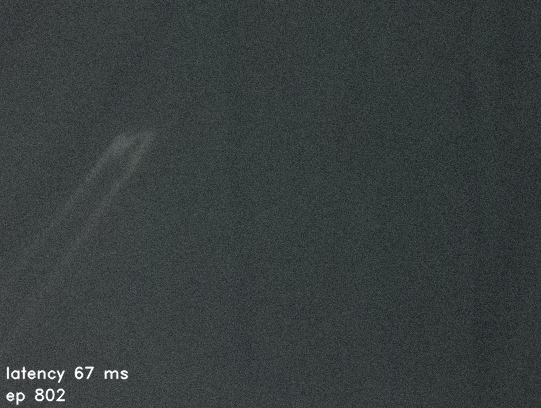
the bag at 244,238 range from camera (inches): 11.2
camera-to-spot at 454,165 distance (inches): 10.3
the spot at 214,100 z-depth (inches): 11.7
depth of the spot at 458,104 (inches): 10.4
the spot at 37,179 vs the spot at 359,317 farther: spot at 37,179
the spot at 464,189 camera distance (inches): 10.2
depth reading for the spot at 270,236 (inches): 11.0
